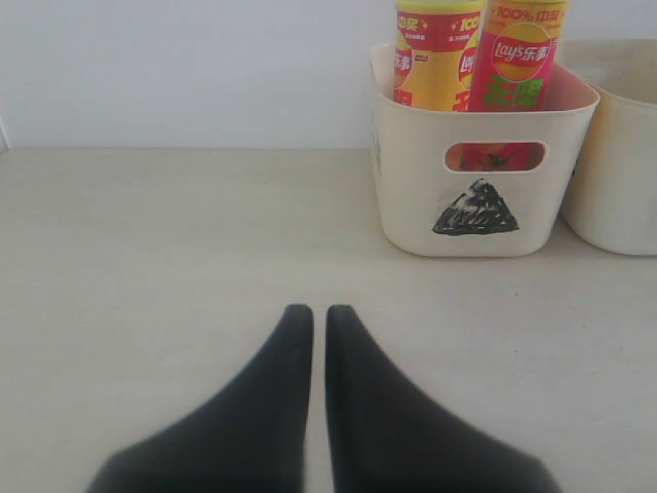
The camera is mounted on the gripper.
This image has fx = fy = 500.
1. Which is at a greater distance from the camera, the triangle bin seen at [411, 195] or the spot at pixel [572, 413]?
The triangle bin seen at [411, 195].
2. Pick the nearer of the spot at pixel [172, 408] and the spot at pixel [50, 342].
The spot at pixel [172, 408].
3. does the spot at pixel [118, 378] exceed 20 cm in distance from the camera
Reply YES or NO.
YES.
